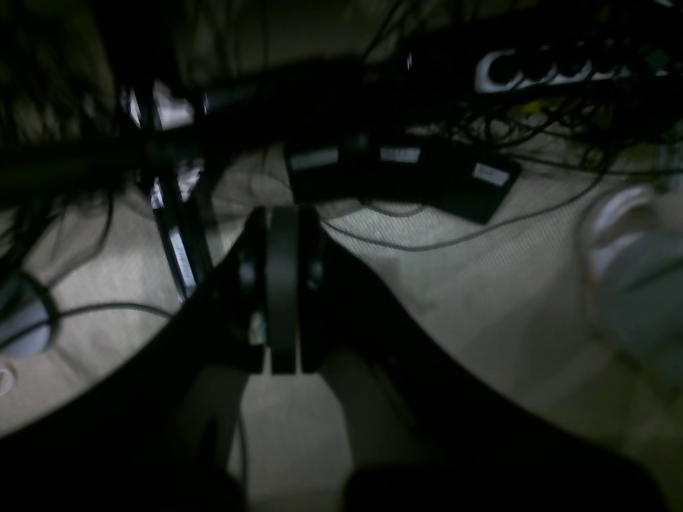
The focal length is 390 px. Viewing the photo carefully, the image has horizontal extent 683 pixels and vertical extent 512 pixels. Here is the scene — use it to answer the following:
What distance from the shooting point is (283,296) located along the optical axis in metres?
0.09

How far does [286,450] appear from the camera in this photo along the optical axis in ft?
0.80

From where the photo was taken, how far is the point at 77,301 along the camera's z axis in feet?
0.73

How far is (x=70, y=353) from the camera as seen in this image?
0.767 feet

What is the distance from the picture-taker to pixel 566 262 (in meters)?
0.25

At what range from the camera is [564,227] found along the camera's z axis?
0.793 feet

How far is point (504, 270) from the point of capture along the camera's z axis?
0.820ft
